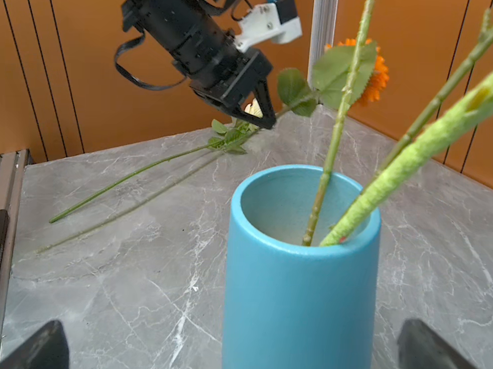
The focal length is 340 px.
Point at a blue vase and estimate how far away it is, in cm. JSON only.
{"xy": [302, 294], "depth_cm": 14.0}
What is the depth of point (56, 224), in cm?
48.9
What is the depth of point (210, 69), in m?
0.35
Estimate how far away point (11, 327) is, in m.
0.35
